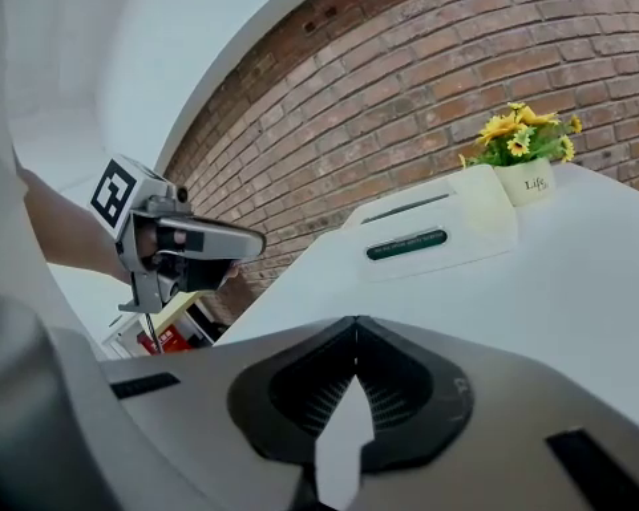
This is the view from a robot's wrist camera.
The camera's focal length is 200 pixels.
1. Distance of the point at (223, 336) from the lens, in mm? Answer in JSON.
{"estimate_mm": 421}
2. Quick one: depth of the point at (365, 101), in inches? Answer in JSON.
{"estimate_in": 16.9}
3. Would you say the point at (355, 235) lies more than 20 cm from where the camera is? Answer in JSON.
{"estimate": true}
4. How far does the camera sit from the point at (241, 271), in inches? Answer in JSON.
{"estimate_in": 48.9}
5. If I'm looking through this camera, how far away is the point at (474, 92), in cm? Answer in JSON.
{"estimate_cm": 28.4}
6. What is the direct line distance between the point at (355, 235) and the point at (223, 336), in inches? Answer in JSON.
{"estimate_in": 14.0}
